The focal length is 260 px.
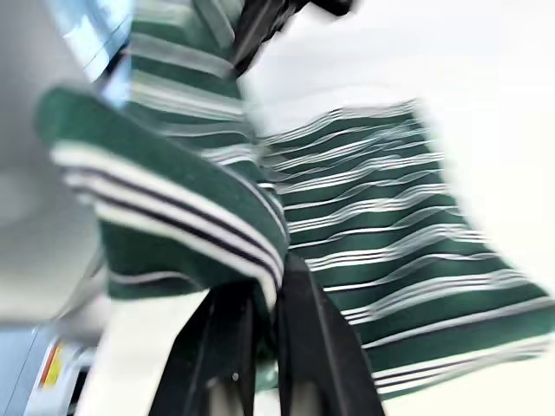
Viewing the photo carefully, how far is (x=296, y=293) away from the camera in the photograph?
0.064m

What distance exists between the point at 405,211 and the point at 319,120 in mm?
143

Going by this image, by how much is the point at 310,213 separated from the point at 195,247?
17.7cm

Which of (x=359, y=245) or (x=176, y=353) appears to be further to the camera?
(x=359, y=245)

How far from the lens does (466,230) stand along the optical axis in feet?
0.629

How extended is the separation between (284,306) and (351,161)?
221 mm

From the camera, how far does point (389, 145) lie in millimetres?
256

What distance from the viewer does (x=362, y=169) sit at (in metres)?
0.245

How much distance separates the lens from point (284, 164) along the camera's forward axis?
0.271m

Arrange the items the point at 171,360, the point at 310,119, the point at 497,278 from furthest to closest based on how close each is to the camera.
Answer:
the point at 310,119 > the point at 497,278 > the point at 171,360

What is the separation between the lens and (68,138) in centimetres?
6.5

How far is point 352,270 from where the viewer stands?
0.641ft

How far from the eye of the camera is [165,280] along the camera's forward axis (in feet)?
0.226

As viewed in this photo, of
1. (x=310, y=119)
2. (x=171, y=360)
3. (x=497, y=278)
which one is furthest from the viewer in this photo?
(x=310, y=119)

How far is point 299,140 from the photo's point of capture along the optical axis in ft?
0.931

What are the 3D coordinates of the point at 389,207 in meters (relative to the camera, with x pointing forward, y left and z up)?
(0.218, -0.094, 0.016)

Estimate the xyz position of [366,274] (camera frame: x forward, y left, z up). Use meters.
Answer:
(0.193, -0.066, -0.035)

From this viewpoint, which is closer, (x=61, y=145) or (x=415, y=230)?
(x=61, y=145)

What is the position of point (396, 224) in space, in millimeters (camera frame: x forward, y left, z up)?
(209, -96, 1)

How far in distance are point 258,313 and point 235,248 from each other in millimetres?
17

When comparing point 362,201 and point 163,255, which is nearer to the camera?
point 163,255

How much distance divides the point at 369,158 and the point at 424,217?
79mm

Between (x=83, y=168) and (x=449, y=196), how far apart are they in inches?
9.33
